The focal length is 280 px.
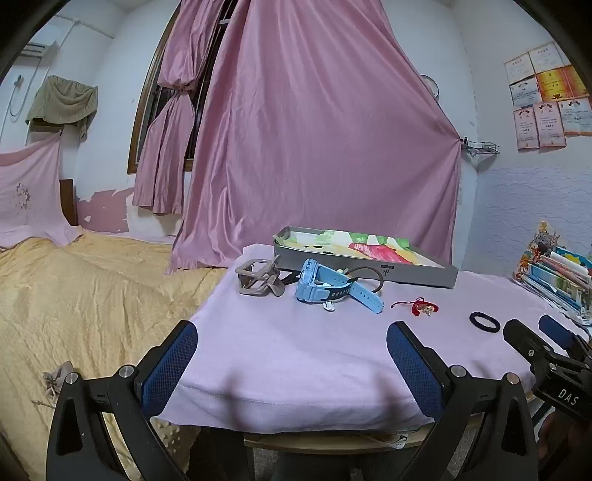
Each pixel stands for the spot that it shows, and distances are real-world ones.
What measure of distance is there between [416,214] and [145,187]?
1479 mm

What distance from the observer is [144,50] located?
1.43m

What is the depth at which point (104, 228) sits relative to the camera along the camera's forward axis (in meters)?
1.70

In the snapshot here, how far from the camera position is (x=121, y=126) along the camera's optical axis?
1551 mm

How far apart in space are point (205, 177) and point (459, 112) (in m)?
1.56

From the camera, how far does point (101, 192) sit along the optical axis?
5.399ft

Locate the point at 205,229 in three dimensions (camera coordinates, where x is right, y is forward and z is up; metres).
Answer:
(-0.432, 1.235, 0.159)

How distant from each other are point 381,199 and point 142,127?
1654 mm

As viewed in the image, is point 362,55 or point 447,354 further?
point 362,55

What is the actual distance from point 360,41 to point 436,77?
652 millimetres

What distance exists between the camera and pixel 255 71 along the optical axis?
1.05 m

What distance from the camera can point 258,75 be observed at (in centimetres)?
105.2

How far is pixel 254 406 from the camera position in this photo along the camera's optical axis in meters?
0.20

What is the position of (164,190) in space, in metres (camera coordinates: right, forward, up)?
(-0.767, 1.417, 0.421)

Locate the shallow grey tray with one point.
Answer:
[370,272]

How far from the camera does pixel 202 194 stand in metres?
1.23

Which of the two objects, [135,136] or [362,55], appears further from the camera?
[135,136]

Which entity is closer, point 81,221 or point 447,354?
point 447,354

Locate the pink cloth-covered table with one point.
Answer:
[296, 355]
